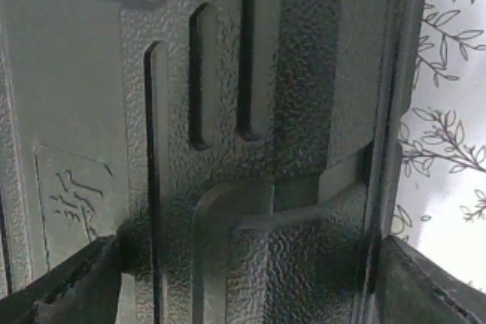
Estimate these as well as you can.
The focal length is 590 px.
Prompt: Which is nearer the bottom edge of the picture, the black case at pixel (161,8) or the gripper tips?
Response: the gripper tips

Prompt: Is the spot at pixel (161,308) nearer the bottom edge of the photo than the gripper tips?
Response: yes

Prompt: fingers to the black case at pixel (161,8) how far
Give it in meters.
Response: 0.064 m

